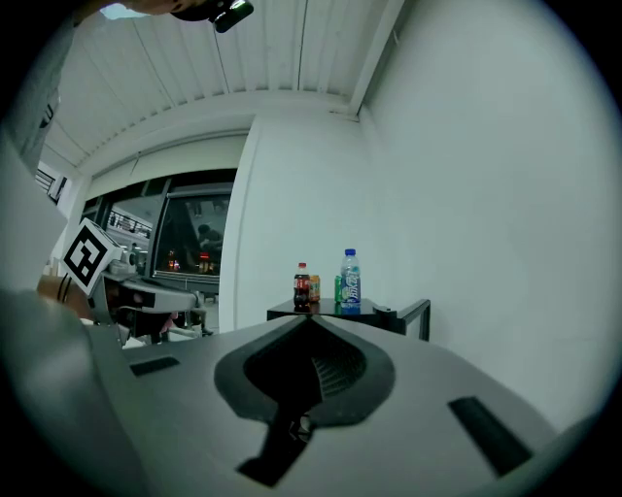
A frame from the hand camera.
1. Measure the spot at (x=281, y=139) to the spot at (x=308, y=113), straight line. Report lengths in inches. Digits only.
19.4
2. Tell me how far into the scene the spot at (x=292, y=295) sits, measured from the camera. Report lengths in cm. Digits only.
80.4
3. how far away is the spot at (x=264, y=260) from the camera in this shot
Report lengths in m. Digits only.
0.831
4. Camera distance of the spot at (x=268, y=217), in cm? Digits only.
88.7
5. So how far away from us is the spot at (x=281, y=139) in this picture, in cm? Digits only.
104.0
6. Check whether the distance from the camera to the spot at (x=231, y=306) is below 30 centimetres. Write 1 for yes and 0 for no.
0
